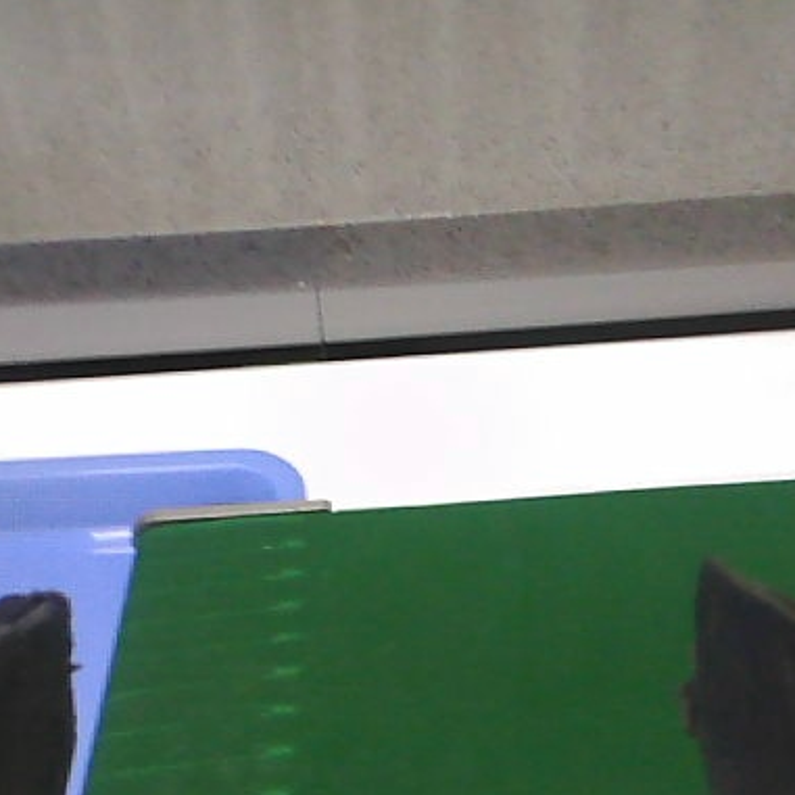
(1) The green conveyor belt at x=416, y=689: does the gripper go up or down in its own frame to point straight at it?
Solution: Down.
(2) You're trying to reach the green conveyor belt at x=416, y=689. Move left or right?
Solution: Right.
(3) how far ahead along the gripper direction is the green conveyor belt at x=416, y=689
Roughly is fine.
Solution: 19 cm.
